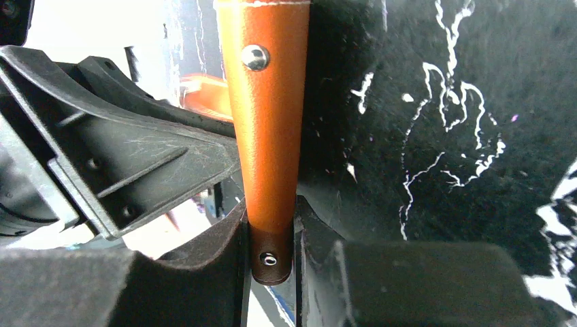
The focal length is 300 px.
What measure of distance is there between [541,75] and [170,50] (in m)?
0.33

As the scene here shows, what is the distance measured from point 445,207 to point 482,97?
37 mm

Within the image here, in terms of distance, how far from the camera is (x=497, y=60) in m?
0.07

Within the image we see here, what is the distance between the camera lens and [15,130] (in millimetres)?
137

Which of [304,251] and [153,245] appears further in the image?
[153,245]

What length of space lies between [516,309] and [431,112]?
0.07 m

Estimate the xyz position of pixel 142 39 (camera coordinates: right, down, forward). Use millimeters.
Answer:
(-214, -185, 427)

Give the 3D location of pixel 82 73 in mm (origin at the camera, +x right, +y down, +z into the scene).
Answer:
(-125, -57, 177)

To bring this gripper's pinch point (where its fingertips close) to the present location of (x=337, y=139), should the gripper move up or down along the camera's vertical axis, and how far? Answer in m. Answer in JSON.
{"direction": "up", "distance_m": 0.030}

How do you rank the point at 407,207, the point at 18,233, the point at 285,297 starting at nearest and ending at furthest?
1. the point at 407,207
2. the point at 18,233
3. the point at 285,297

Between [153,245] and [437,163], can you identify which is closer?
[437,163]

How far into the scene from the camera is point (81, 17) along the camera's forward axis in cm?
49.2

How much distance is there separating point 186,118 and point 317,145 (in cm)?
8.5

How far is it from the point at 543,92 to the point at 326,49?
0.255 ft

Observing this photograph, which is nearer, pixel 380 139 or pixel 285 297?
pixel 380 139

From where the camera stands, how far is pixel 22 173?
0.504ft

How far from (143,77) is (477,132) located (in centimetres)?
54.2

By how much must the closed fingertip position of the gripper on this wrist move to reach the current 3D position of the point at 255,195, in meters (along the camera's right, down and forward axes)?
(-0.004, -0.007, -0.043)

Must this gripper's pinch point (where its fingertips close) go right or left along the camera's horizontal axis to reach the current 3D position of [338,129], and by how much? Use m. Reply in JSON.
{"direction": "right", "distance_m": 0.030}

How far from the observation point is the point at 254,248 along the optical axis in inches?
4.86

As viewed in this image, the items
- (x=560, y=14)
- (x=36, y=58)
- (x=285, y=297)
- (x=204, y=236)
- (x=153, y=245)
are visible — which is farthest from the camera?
(x=153, y=245)

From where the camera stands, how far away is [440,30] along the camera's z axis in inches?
3.30

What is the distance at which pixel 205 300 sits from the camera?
59 millimetres

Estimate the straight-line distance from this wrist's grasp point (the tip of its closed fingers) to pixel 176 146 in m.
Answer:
0.06

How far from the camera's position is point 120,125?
14.8 centimetres

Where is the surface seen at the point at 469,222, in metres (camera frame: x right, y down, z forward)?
(0.057, 0.018, 0.093)

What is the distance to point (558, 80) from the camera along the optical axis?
0.07m
